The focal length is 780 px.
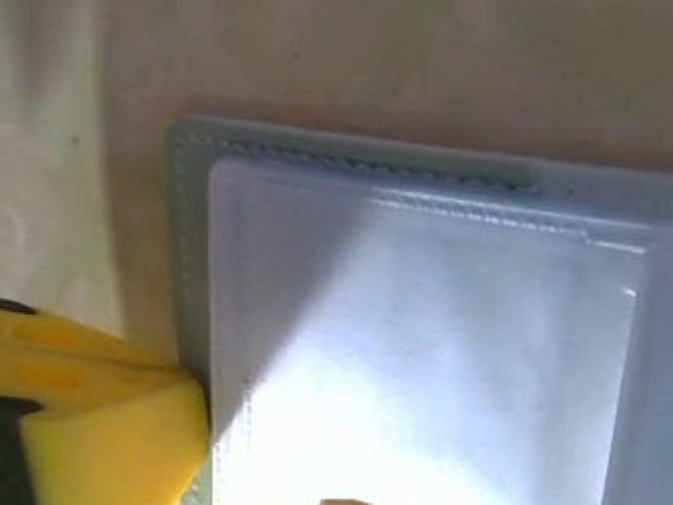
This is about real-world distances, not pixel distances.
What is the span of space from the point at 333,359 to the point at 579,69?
0.05 m

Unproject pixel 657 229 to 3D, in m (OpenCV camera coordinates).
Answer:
(0.034, -0.003, 0.087)

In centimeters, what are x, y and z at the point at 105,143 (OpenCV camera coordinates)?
(-4.1, -2.0, 13.5)

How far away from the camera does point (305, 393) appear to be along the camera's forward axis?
123mm

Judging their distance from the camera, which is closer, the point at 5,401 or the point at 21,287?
the point at 5,401

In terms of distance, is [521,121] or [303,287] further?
[303,287]

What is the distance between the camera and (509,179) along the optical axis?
9.9cm

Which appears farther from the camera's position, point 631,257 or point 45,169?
point 45,169

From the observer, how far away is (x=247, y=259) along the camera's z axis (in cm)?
12.2

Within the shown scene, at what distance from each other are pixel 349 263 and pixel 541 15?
41 millimetres

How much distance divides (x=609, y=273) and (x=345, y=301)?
3.7 cm

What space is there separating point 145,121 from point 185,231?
0.78 inches

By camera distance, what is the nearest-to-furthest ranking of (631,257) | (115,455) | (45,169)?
(631,257) < (115,455) < (45,169)

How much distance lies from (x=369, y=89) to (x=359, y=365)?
40mm

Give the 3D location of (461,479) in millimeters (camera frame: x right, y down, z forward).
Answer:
(17, 31, 112)

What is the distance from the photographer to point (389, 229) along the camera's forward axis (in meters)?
0.11

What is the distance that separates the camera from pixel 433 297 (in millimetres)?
106

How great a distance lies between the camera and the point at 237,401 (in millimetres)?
131

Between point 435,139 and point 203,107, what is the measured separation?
0.128 ft

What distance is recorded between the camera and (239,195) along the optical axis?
0.12m

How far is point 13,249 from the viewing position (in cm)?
15.9

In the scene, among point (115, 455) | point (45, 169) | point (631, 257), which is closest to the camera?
point (631, 257)

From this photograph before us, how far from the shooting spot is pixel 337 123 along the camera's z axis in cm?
11.0
